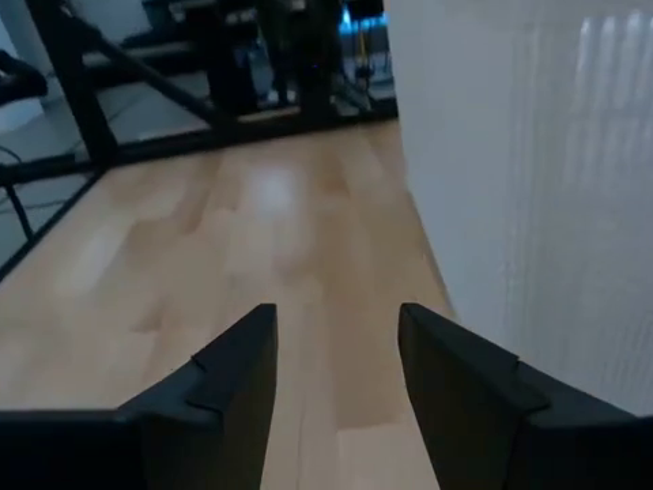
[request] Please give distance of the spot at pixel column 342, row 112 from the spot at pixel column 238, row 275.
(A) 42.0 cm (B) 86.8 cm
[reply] (A)
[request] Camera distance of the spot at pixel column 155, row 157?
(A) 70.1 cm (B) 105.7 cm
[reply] (A)
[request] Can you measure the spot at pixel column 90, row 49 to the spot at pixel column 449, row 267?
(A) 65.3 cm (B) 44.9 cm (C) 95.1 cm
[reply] (A)
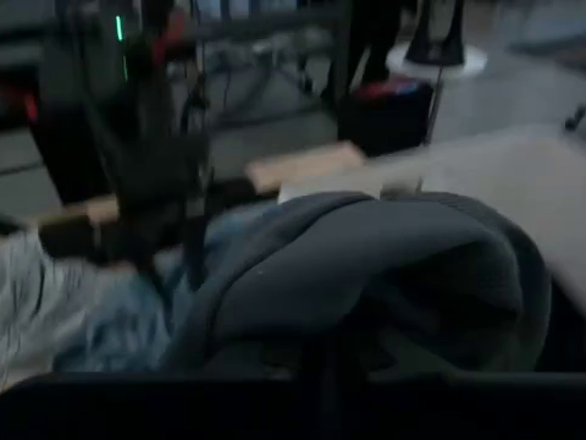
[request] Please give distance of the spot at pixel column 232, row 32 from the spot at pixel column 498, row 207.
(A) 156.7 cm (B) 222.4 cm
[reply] (B)
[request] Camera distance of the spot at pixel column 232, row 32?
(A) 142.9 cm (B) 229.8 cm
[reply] (B)
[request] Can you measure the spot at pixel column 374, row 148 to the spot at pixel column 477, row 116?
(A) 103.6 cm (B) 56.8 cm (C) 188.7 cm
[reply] (A)
